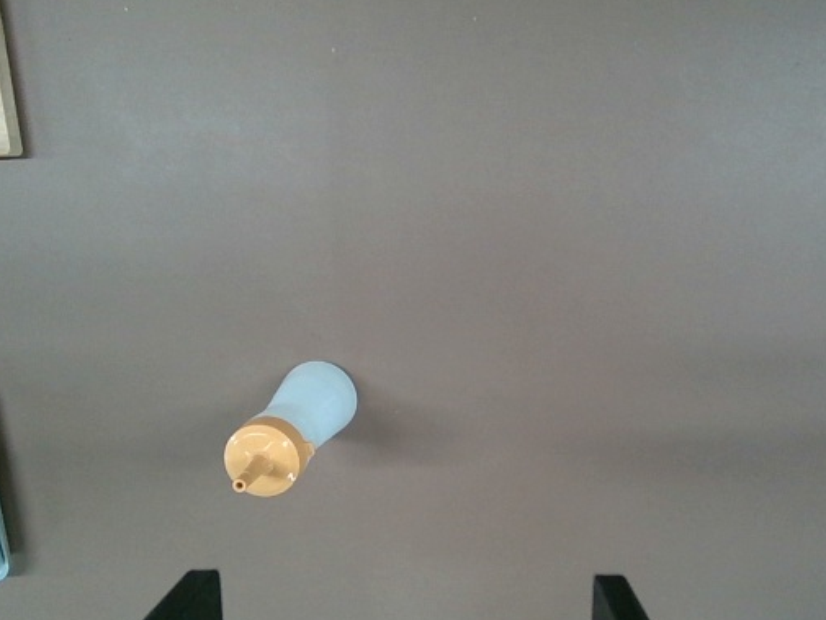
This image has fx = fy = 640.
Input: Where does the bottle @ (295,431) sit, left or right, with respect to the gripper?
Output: The bottle @ (295,431) is positioned to the gripper's left.
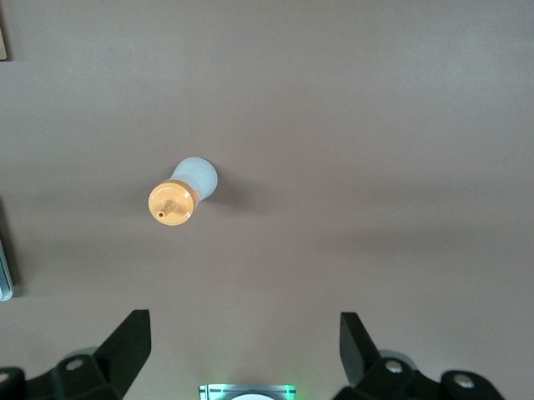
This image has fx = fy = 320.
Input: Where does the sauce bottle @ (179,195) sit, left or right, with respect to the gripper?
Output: The sauce bottle @ (179,195) is positioned to the gripper's left.
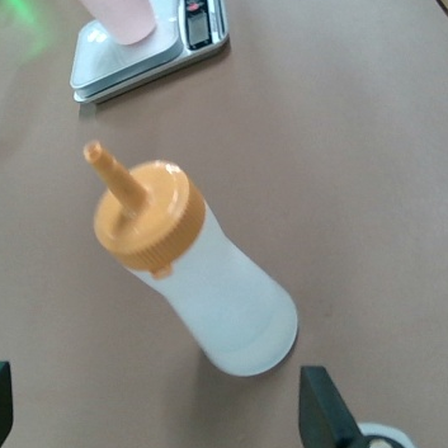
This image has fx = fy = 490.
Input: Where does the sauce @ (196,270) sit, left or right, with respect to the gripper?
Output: The sauce @ (196,270) is positioned to the gripper's right.
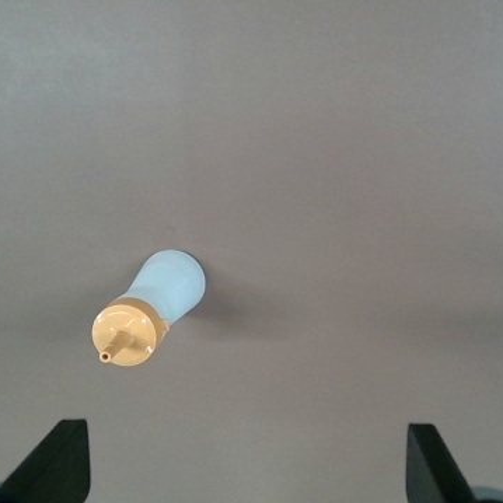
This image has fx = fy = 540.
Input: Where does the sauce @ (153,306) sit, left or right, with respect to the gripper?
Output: The sauce @ (153,306) is positioned to the gripper's left.
